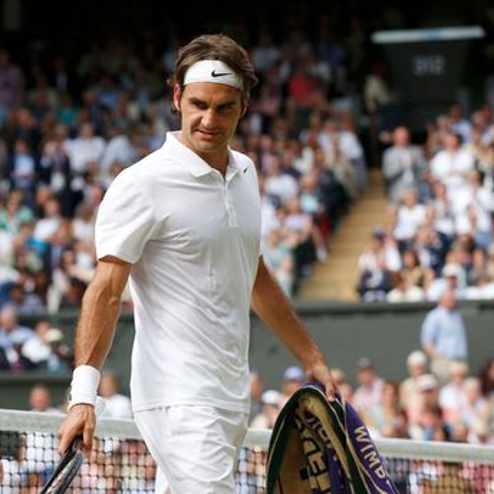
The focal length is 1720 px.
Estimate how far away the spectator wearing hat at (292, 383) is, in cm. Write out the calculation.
Edge pixels: (282, 397), (305, 375)
True size ≈ 32.0 cm
Apparent size = sqrt((305 - 282)^2 + (397 - 375)^2) = 32 px
Distance = focal length * true size / apparent size = 1720 * 32.0 / 32 = 1720.0 cm
